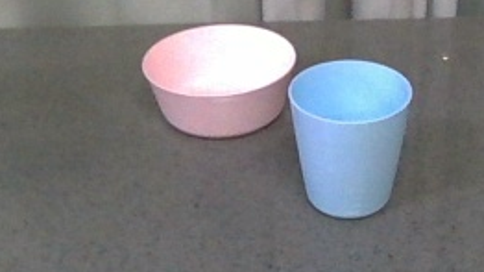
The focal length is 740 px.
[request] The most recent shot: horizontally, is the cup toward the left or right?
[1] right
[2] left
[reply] [1] right
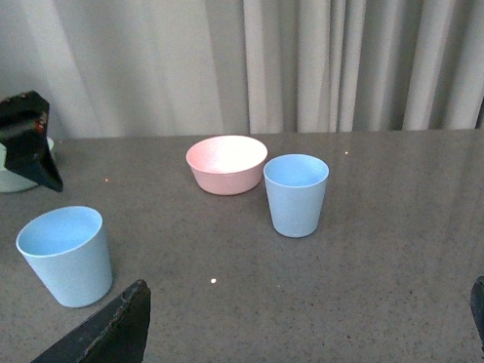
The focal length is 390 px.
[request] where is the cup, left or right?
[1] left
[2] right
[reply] [1] left
